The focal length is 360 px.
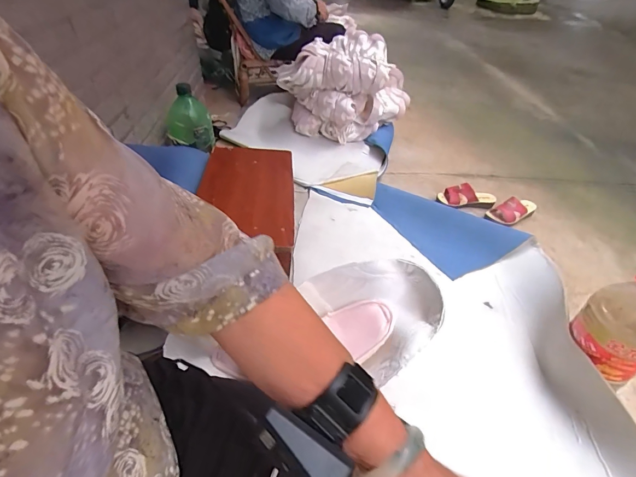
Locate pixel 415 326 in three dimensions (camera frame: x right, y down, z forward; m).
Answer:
(0.115, 0.104, 0.431)

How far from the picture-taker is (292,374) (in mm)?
274

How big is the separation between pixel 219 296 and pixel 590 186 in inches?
70.90

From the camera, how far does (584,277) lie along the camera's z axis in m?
1.102

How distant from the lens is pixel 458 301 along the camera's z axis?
1.057 meters

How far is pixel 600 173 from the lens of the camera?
1608mm

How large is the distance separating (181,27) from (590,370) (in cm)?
189.8

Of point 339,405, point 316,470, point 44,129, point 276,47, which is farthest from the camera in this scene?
point 276,47

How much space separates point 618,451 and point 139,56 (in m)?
1.590

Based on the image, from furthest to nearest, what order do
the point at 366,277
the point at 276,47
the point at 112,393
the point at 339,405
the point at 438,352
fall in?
the point at 276,47 → the point at 438,352 → the point at 366,277 → the point at 339,405 → the point at 112,393

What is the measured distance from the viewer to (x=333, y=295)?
47.7cm

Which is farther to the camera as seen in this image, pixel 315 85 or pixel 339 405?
pixel 315 85

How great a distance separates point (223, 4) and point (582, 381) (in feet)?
6.481

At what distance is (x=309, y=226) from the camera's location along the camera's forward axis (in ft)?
4.295

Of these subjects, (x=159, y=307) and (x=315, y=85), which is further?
(x=315, y=85)

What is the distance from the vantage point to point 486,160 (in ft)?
5.556

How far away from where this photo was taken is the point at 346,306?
0.478 meters

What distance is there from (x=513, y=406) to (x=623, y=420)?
0.204 metres

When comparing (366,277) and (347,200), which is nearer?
(366,277)

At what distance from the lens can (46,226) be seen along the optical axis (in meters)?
0.167

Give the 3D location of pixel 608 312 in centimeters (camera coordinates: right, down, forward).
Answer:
(58.6, 14.9, 73.2)

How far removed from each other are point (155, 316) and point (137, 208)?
102mm

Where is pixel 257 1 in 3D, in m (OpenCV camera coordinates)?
(-0.271, -1.059, 1.631)
